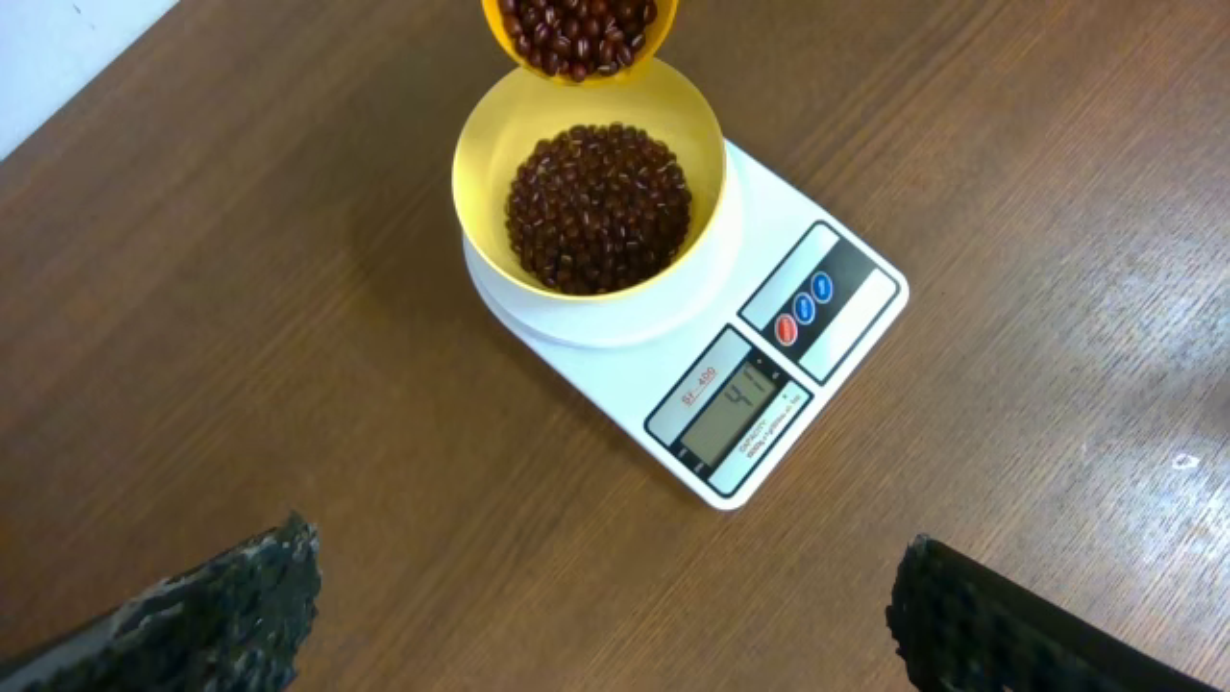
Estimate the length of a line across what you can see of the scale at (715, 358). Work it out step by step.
True size ≈ 15.2 cm
Edge pixels: (584, 395), (774, 175)
Size in the image = √((774 − 584)² + (395 − 175)²) = 291 px
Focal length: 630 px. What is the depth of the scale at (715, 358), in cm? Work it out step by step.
Distance = focal length × true size ÷ size in the image = 630 × 15.2 ÷ 291 = 32.9 cm
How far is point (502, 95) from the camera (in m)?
0.284
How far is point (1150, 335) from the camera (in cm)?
31.7
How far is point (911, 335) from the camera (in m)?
0.327
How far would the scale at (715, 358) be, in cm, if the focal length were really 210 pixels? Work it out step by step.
Distance = focal length × true size ÷ size in the image = 210 × 15.2 ÷ 291 = 11.0 cm
